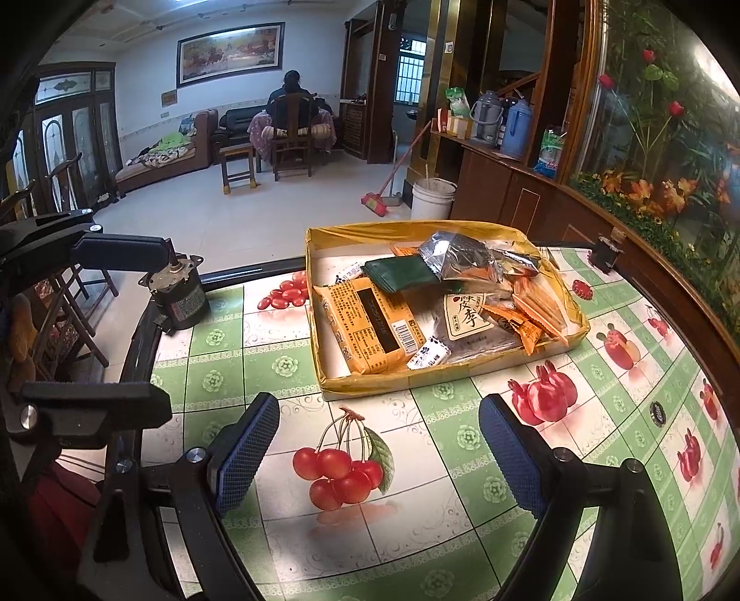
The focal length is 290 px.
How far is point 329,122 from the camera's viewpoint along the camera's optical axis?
2682 millimetres

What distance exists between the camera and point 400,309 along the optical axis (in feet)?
0.819

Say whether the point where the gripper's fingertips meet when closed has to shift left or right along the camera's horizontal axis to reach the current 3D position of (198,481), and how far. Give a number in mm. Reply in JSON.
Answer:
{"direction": "left", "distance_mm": 50}

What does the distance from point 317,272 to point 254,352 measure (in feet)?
0.379

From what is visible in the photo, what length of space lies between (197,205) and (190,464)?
3.024 meters

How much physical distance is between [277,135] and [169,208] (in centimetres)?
137.9

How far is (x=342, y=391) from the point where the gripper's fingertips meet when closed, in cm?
8.3

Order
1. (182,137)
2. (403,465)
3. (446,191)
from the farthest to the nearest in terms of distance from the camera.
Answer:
(182,137), (446,191), (403,465)

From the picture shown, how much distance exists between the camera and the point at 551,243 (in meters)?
0.464

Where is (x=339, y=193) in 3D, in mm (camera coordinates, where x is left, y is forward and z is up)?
(358, 2484, 1176)

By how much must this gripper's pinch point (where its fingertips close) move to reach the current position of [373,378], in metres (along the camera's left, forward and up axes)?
(0.004, 0.071, -0.006)

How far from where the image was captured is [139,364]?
0.665ft

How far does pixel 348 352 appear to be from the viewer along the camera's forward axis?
0.222 meters

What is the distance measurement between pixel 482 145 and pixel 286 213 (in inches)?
61.15

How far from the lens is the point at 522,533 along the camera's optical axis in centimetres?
14.3

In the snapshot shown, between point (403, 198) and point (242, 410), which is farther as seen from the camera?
point (403, 198)

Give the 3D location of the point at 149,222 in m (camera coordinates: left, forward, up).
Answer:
(2.276, 2.042, 0.958)

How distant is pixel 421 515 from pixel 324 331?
0.557 ft

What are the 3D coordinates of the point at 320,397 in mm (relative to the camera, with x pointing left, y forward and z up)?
(46, 219, -63)

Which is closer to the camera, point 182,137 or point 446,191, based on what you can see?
point 446,191

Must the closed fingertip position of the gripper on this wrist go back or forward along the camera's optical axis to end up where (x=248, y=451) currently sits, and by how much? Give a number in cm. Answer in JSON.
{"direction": "back", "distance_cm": 4.8}

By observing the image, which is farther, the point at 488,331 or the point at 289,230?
the point at 289,230

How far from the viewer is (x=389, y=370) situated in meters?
0.230

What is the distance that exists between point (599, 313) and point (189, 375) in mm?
524

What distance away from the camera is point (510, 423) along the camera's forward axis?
0.290ft

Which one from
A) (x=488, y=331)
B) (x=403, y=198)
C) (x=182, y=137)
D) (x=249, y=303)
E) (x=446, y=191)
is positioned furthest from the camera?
(x=182, y=137)

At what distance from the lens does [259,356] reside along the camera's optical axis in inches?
9.47
